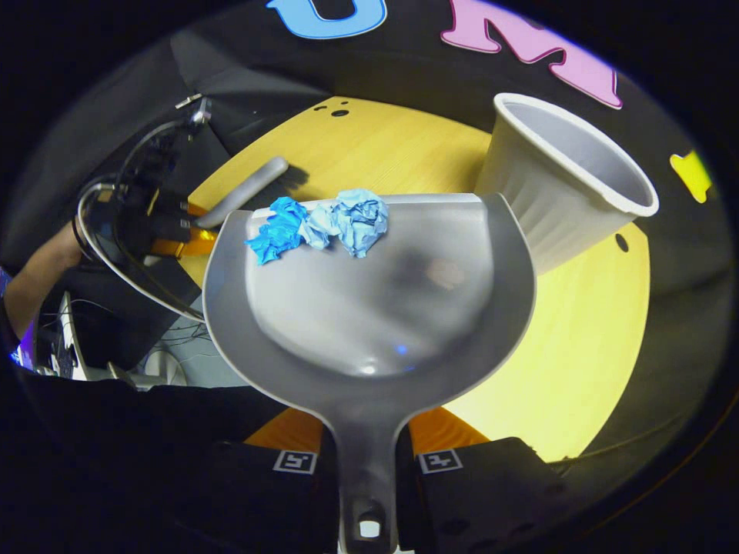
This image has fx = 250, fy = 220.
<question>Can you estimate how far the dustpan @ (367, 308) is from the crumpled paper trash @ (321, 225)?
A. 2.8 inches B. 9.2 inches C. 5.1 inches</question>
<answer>A</answer>
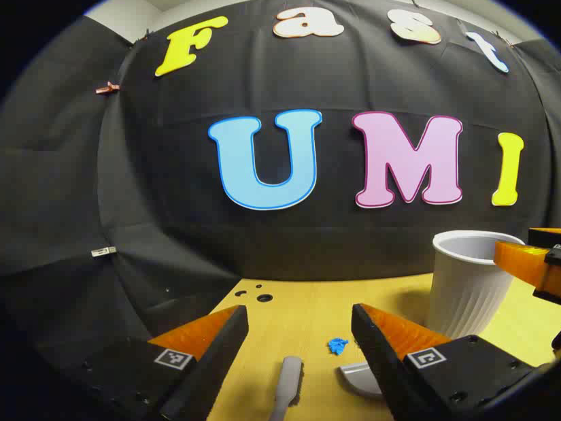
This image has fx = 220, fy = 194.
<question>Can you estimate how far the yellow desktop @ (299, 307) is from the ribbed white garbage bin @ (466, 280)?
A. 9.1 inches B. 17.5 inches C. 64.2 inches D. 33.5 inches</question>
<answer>B</answer>
